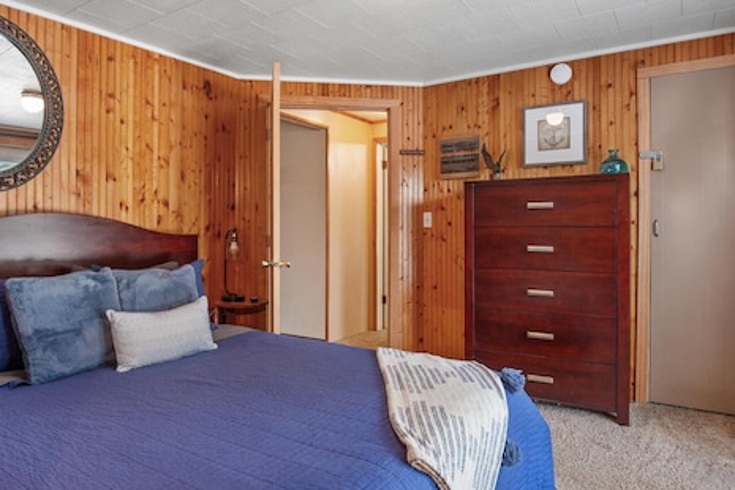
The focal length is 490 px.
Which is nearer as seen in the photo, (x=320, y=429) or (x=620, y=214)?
(x=320, y=429)

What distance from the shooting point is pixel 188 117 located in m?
3.39

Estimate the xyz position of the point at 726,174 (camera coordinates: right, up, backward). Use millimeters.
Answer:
(2178, 433, -2972)

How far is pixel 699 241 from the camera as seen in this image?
306cm

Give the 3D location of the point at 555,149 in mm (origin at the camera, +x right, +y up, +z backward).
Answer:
(1335, 685, -3457)

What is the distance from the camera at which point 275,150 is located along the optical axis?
289 cm

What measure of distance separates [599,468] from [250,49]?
3134 mm

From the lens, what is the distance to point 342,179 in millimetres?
4791

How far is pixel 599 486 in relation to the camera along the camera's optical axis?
2229 millimetres

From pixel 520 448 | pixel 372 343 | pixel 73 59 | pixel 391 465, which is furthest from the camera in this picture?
pixel 372 343

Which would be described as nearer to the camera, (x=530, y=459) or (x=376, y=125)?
(x=530, y=459)

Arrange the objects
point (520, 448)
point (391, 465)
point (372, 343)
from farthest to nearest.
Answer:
point (372, 343)
point (520, 448)
point (391, 465)

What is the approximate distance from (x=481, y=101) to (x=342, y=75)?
3.59 ft

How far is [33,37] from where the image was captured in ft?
8.34

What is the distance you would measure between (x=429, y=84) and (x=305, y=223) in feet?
5.62

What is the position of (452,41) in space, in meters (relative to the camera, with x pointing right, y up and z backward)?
(0.55, 1.31, -3.09)

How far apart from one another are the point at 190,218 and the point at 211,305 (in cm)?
64

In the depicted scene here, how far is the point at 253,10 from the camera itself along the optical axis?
2.61 meters

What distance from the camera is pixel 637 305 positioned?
3233 mm

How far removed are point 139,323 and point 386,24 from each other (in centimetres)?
208

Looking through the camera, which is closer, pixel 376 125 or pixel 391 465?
pixel 391 465

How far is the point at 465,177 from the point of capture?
12.6 feet

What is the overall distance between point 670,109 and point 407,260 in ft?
6.93
